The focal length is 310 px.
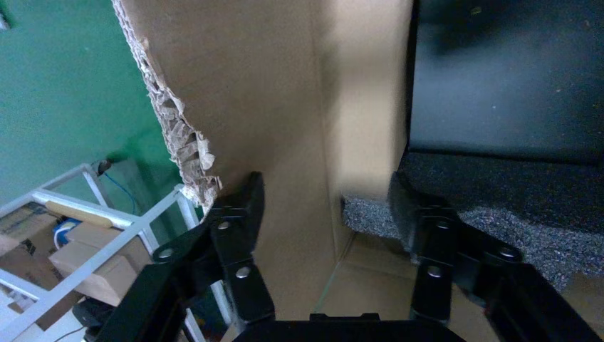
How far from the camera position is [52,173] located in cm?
232.4

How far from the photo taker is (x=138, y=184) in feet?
6.376

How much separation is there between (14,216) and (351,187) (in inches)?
70.23

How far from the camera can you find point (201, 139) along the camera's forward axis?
0.389 ft

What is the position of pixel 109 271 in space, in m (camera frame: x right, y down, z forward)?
(-0.679, 0.340, 1.078)

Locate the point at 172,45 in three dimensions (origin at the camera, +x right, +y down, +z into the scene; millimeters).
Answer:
(-43, -43, 102)

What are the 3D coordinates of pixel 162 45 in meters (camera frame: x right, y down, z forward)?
(-0.045, -0.042, 0.099)

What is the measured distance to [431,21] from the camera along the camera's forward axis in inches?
10.15

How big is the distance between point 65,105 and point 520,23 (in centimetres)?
215.4

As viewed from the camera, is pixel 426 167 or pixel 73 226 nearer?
pixel 426 167

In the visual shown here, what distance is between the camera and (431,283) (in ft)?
0.305

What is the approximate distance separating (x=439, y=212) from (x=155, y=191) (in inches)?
79.99

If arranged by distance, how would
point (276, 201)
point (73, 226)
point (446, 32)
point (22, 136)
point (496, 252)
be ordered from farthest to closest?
point (22, 136)
point (73, 226)
point (446, 32)
point (276, 201)
point (496, 252)

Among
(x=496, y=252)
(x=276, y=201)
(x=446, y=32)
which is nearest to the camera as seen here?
(x=496, y=252)

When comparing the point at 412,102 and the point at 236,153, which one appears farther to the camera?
the point at 412,102

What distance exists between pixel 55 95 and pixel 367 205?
2.097 metres

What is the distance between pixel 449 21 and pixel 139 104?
5.106 ft

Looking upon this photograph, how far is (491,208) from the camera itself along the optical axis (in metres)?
0.247

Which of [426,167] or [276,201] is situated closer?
[276,201]

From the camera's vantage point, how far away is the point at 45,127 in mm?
1982

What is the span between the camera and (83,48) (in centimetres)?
141.8

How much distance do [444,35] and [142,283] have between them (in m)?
0.281

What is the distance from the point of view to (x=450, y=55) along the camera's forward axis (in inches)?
10.50
